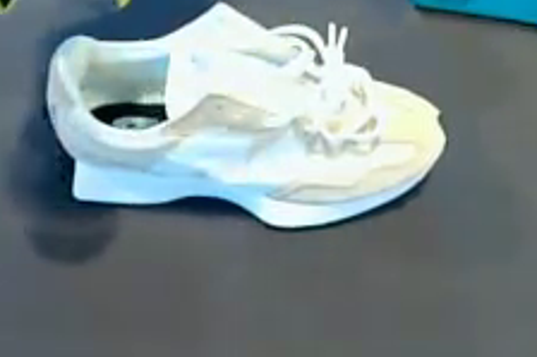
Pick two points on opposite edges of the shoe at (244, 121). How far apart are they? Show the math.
True span ≈ 12.3 cm
Opposite edges: (233, 201), (258, 26)
Span in pixels = √((258 - 233)² + (201 - 26)²) = 177 px
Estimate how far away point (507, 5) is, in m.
0.449
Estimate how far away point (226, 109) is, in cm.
28.6
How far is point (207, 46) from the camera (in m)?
0.310
